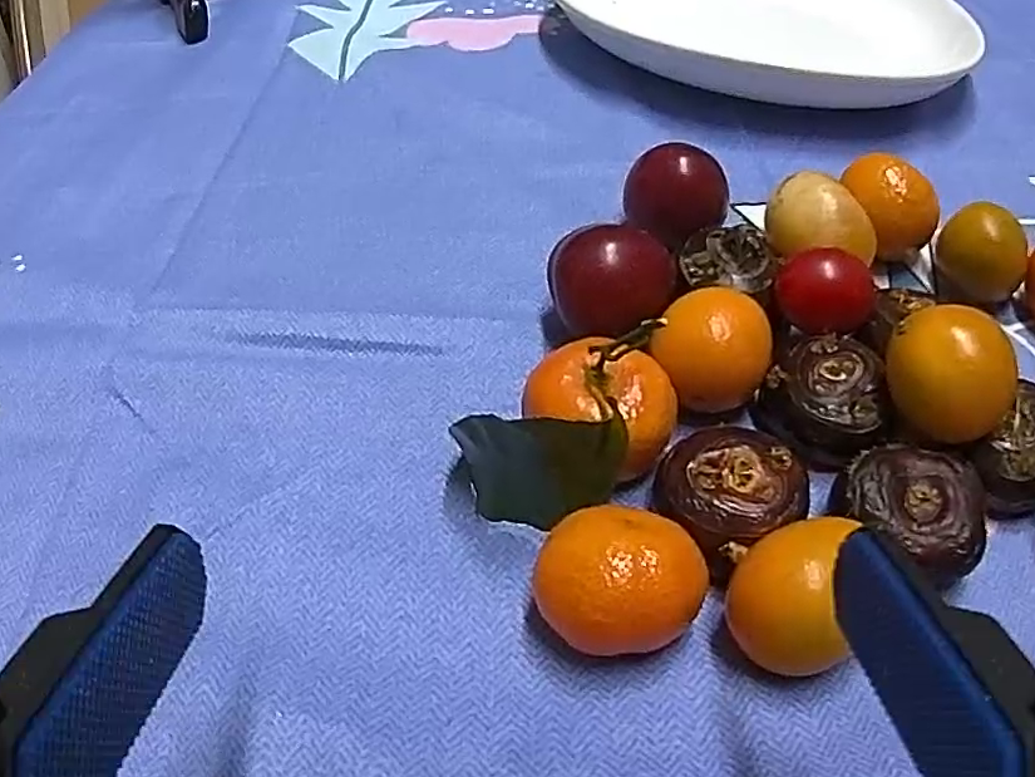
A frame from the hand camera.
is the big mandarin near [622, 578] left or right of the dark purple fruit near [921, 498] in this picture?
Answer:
Left
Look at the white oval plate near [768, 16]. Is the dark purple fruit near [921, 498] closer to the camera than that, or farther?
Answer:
Closer
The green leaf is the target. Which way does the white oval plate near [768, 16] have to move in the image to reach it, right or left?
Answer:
Left
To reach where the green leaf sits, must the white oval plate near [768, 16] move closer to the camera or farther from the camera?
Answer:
Closer
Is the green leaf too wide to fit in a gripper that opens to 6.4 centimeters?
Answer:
No
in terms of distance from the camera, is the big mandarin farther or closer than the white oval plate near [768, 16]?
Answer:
Closer
